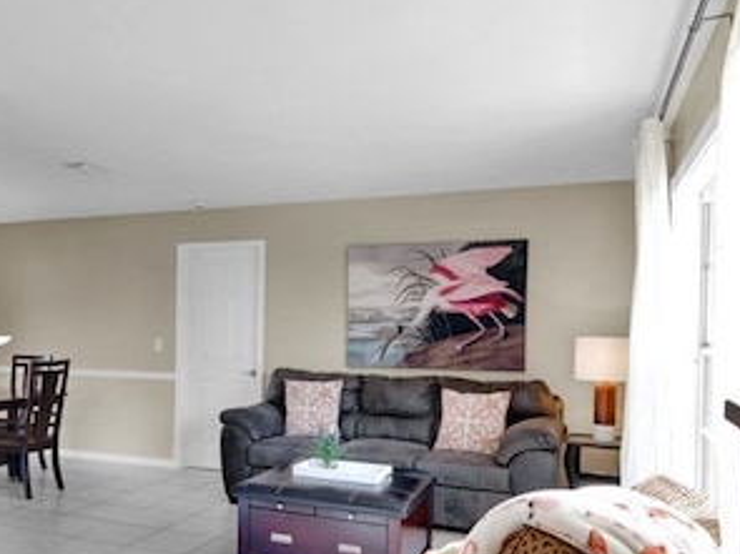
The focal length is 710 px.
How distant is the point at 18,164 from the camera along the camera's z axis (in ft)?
14.1

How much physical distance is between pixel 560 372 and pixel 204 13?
3.87 meters

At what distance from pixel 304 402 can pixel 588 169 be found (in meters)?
2.47

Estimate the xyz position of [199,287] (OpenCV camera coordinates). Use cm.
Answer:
(-152, 9, 605)

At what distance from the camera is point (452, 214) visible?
5622mm

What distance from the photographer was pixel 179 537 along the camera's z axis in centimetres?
392

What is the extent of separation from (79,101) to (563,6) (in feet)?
6.78

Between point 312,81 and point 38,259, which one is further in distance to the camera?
point 38,259

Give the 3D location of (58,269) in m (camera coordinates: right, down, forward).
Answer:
(-2.97, -0.08, 6.35)

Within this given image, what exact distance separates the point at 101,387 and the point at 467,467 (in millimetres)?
3488

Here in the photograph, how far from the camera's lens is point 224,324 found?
599 centimetres

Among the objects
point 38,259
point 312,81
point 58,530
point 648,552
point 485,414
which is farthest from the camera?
point 38,259

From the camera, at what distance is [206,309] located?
6.03 m

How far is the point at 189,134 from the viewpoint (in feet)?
12.5

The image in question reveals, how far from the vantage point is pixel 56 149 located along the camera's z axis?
4.01 meters

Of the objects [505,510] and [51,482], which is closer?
[505,510]

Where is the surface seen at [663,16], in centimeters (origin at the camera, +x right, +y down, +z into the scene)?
(92, -84, 268)

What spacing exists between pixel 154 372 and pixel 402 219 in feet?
8.27

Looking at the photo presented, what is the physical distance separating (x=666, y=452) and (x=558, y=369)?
193 cm

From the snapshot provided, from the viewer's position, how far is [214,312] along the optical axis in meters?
6.01

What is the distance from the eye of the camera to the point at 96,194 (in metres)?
5.34

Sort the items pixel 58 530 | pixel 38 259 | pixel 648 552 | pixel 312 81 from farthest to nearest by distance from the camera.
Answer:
pixel 38 259, pixel 58 530, pixel 312 81, pixel 648 552

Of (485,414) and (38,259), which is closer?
(485,414)
